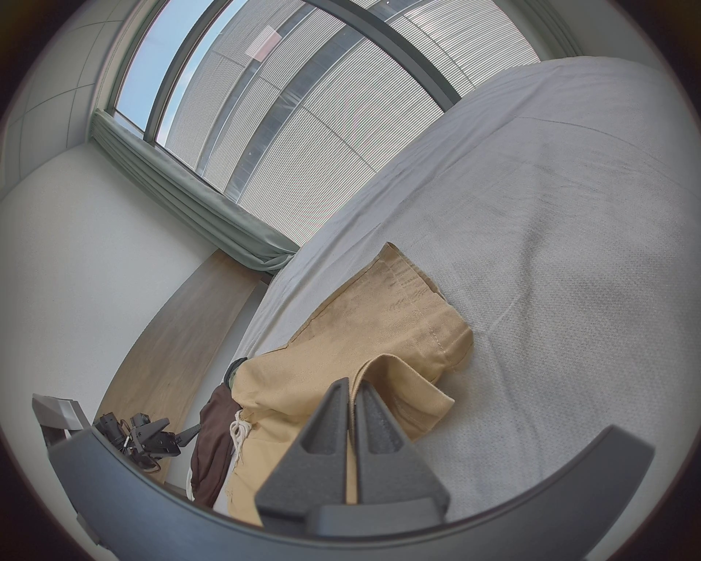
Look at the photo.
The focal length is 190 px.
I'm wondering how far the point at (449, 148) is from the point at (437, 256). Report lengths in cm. about 34.0 cm
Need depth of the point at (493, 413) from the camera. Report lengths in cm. about 7.8 cm
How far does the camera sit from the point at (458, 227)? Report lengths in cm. about 19.5 cm
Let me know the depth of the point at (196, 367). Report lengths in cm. about 73.1 cm
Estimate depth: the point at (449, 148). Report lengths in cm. about 34.7 cm
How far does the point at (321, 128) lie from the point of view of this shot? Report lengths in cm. about 88.1 cm
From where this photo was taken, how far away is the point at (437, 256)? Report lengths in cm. about 19.6 cm
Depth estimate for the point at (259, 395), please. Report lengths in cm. about 22.0 cm
